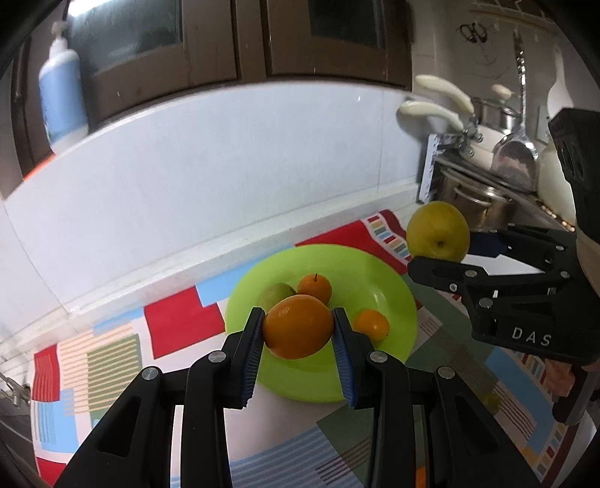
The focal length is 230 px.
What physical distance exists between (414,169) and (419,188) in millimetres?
46

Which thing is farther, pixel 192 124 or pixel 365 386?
pixel 192 124

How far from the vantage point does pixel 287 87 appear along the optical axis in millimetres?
232

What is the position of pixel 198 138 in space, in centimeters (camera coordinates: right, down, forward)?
(-11.2, -13.2, 22.0)

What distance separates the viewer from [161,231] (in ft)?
0.840

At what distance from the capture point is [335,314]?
11.1 cm

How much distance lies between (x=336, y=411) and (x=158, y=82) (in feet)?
1.422

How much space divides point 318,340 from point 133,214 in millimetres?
256

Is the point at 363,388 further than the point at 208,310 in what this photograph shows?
No

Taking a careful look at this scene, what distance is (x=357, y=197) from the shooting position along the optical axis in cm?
39.5

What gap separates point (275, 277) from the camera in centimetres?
30.1

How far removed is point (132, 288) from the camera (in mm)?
258

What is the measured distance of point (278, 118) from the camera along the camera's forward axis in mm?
253

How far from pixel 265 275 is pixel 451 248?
0.751ft

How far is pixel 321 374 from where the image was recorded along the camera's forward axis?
0.202 metres

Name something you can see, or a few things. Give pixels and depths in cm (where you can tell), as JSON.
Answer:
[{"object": "small fruit", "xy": [491, 402]}, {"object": "lime green plate", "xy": [390, 297], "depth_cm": 26.3}, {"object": "green apple", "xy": [276, 293], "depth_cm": 23.4}, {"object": "colourful patchwork mat", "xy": [173, 323], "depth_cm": 25.8}]

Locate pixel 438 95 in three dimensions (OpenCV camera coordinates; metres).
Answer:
(0.312, -0.350, 0.343)

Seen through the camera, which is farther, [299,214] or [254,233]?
[299,214]
